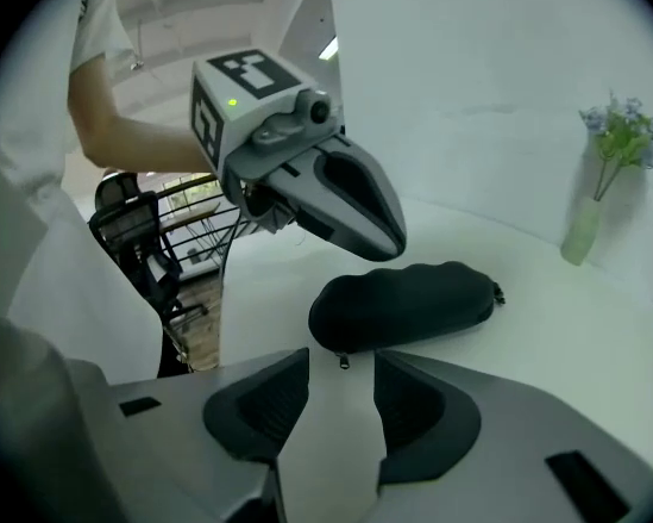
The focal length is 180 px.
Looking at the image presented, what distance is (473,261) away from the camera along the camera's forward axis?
8.97 inches

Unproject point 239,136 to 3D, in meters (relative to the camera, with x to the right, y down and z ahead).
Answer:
(-0.055, -0.077, 0.094)

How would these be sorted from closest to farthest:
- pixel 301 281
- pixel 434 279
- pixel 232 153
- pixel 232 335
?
pixel 232 153 < pixel 434 279 < pixel 232 335 < pixel 301 281

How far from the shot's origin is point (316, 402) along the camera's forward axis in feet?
0.37

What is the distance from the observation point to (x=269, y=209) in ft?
0.50

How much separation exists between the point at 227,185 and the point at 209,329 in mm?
1367

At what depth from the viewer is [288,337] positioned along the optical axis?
0.17 meters

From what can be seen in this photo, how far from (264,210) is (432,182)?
55.3cm

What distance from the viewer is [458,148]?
364 mm

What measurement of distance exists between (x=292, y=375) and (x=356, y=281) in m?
0.08

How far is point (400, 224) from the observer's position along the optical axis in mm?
125

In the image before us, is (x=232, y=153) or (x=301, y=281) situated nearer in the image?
(x=232, y=153)

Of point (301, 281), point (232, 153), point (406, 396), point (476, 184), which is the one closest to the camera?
point (406, 396)

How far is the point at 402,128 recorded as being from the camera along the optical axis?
0.51m

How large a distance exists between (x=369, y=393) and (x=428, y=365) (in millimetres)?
72

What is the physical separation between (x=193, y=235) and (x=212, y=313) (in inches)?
38.67

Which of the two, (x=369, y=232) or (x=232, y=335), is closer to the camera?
(x=369, y=232)

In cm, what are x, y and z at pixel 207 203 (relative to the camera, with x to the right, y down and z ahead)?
(-108.7, -52.6, 145.9)

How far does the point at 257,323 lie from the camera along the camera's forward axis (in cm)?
19.1

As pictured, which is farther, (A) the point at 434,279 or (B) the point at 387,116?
(B) the point at 387,116

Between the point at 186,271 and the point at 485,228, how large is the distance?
2.32m

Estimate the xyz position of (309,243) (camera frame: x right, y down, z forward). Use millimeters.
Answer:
(-33, -35, 350)

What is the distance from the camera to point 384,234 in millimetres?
120
